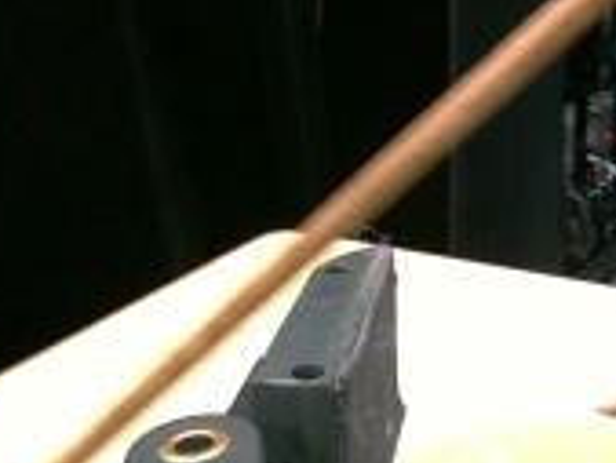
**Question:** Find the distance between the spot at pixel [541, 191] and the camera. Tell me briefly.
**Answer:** From where the picture was taken, the spot at pixel [541, 191] is about 1.557 metres away.

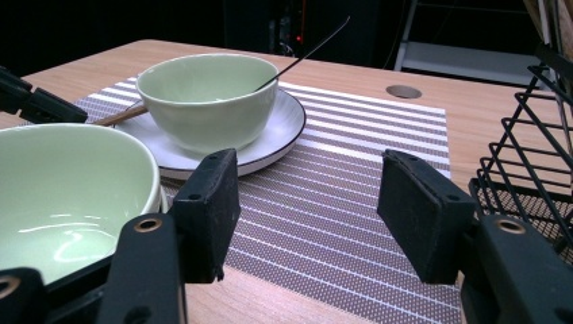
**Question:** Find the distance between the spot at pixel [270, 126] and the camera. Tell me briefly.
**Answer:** From where the picture was taken, the spot at pixel [270, 126] is about 0.313 metres away.

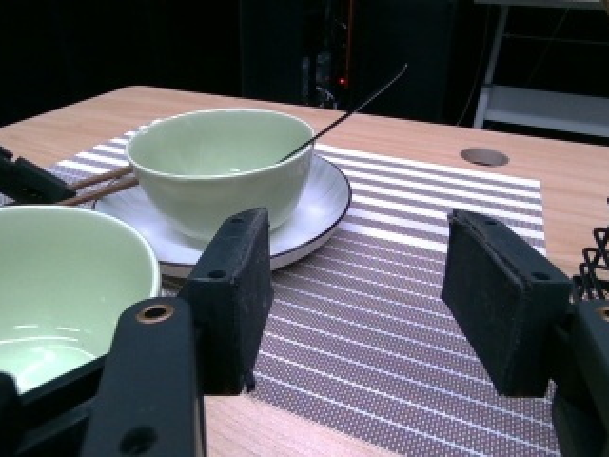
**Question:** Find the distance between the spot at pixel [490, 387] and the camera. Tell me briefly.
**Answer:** From where the picture was taken, the spot at pixel [490, 387] is about 0.194 metres away.

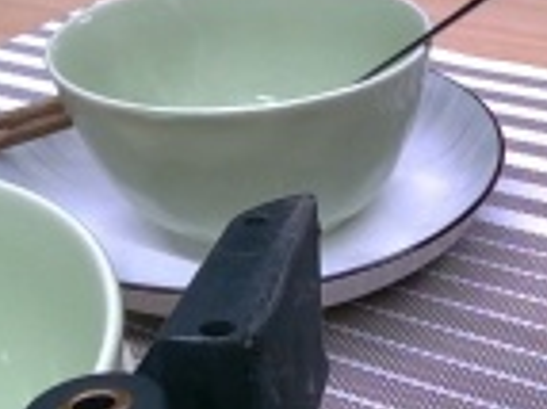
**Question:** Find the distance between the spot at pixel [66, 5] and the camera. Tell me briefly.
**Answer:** From where the picture was taken, the spot at pixel [66, 5] is about 0.541 metres away.

